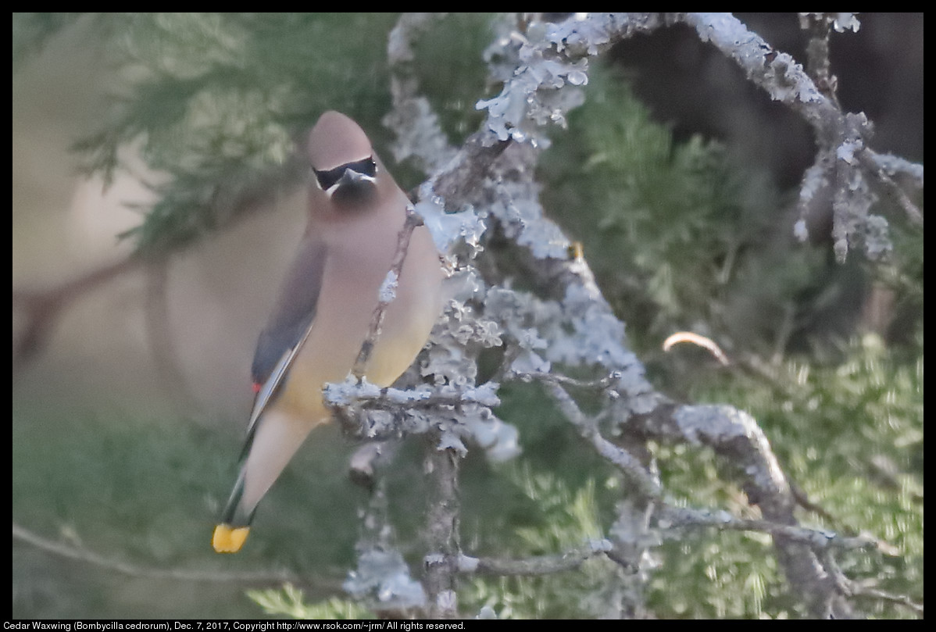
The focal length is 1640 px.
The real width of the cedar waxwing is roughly 51 mm.
